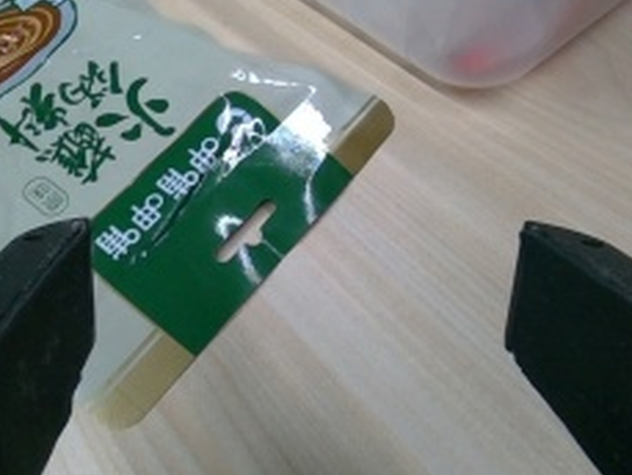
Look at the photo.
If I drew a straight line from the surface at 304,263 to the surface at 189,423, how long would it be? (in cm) 5.3 cm.
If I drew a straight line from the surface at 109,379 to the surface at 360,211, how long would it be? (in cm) 8.5 cm.
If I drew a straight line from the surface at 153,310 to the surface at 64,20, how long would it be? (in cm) 12.5 cm.
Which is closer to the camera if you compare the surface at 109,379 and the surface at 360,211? The surface at 109,379.
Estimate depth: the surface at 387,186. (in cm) 18.6 cm.
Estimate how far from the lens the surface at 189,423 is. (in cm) 14.6 cm.
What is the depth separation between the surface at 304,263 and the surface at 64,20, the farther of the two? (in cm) 4.1 cm.
